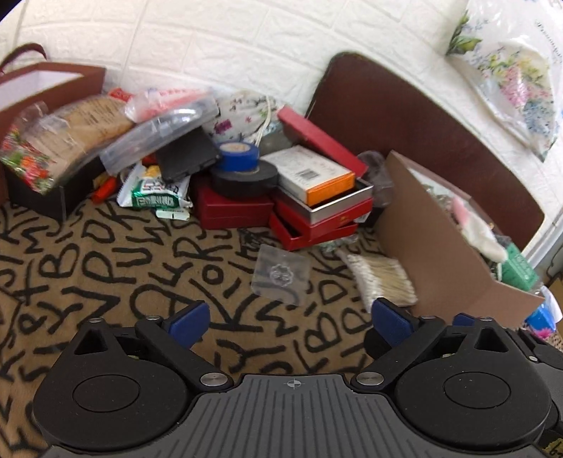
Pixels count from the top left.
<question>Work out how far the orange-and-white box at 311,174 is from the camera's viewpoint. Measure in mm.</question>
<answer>approx. 298 millimeters</answer>
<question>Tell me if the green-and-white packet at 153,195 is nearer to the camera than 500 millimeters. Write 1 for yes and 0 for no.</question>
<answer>1</answer>
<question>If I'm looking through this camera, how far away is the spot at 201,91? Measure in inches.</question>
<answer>approx. 12 inches</answer>
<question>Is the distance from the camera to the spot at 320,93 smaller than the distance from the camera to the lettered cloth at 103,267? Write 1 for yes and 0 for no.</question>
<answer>0</answer>
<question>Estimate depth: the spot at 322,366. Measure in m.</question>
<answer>approx. 0.20 meters</answer>
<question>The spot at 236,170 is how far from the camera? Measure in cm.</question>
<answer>approx. 29 centimeters</answer>
